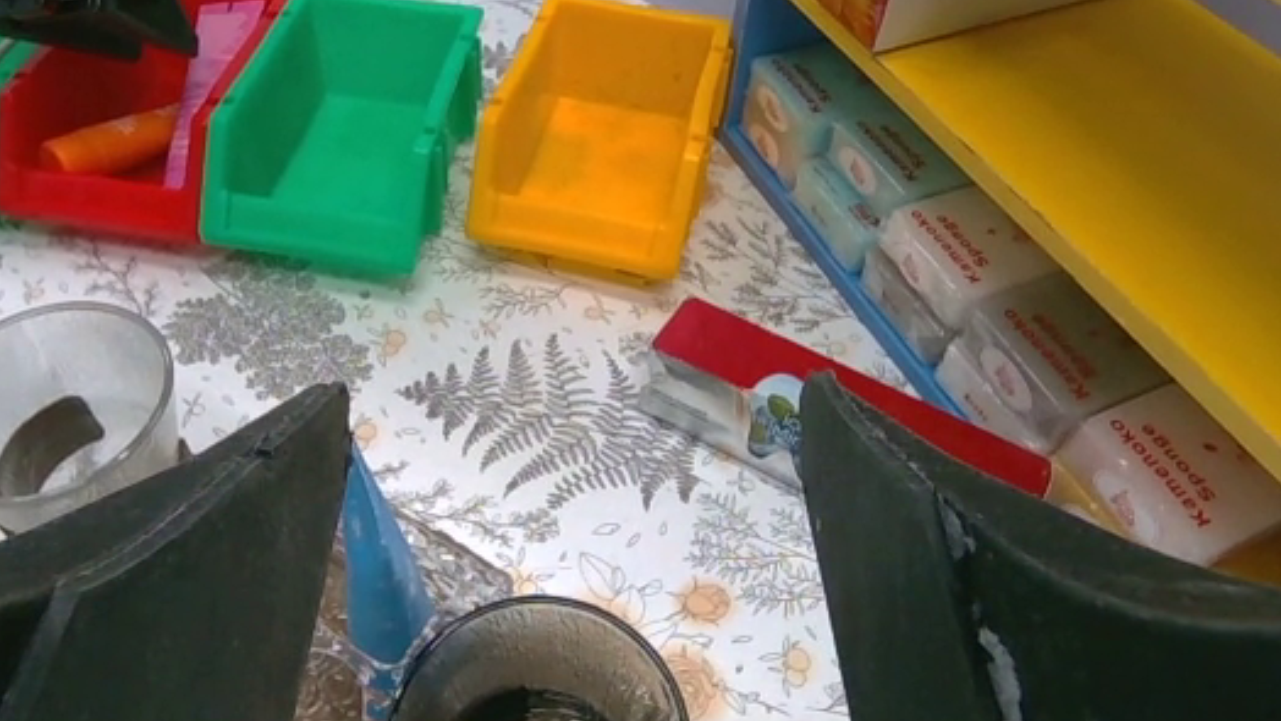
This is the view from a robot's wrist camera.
The estimated width of the yellow bin at <600, 120> is 12.3cm.
The orange packet at <106, 147> lies at roughly 55.8cm from the camera.
The orange packet at <106, 147> and the yellow bin at <600, 120> are 30.4cm apart.
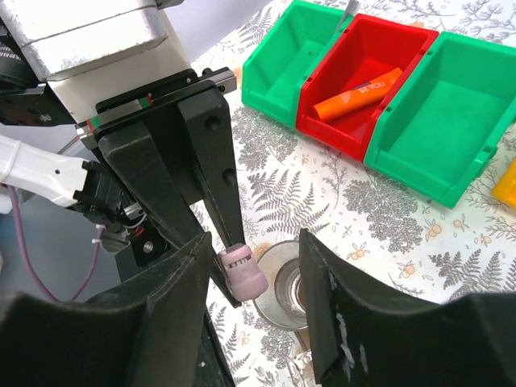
The estimated width of the pink cap at <247, 282> is 2.0cm.
The toothbrush at <348, 11> lies at roughly 44.8cm from the camera.
The pink cap at <247, 282> and the orange tube at <372, 92> are 37.9cm apart.
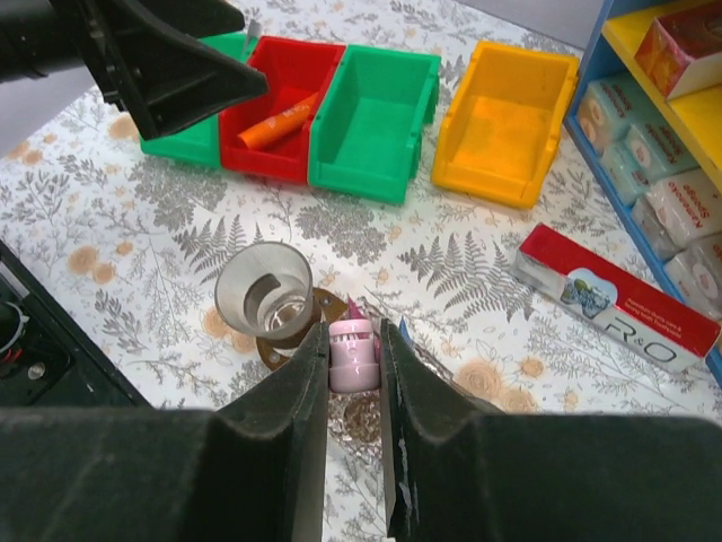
The red-and-white carton at <637, 315> lies at roughly 40.3cm from the camera.
The yellow bin at <498, 146> and the red-and-white carton at <637, 315> are 26.3cm apart.
